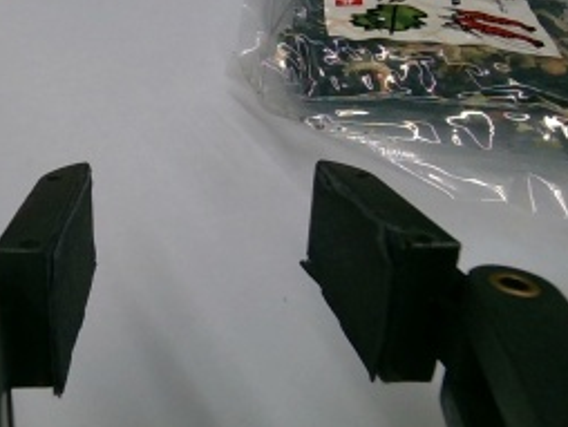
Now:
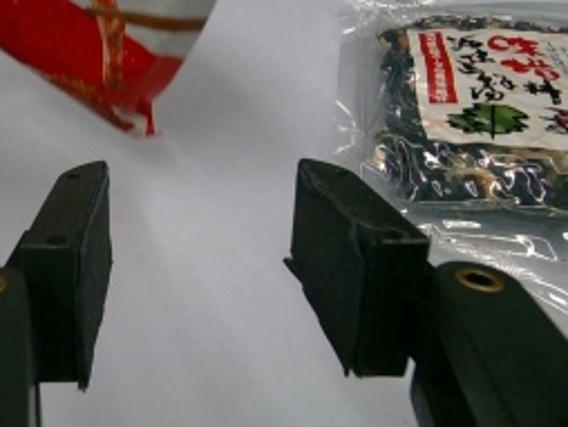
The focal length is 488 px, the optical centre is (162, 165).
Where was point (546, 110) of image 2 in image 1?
[445, 10]
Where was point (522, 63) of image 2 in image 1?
out of view
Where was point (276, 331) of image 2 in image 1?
[164, 224]
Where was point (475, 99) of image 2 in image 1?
[379, 0]
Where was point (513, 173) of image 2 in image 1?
[407, 66]
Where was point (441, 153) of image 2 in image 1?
[341, 49]
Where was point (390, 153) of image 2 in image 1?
[291, 51]
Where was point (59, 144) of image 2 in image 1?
out of view
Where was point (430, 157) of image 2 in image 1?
[330, 53]
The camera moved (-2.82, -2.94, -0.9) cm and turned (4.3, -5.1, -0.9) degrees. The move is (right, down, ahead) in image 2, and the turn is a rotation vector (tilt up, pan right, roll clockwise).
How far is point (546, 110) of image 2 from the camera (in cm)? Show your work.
Same point in image 1: (445, 10)
Lens distortion: small
With the camera's turn undone = (445, 10) rotated by (-4.3, 5.1, 0.9) degrees = (502, 47)
Parallax in y = 47 − 110 = -63 px
Pixels from centre = 47 − 165 = -118 px
Depth = (focal length × move down − pixels from centre × move ahead) ÷ parallax = (488 × (-2.94) − (-118) × (-0.9)) ÷ (-63) = (-1434.72 − 106.2) ÷ (-63) = -1540.92 ÷ (-63) = 24.5 cm
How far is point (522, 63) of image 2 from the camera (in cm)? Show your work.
Same point in image 1: out of view, so can't triangulate
Estimated depth ≈ 27.1 cm
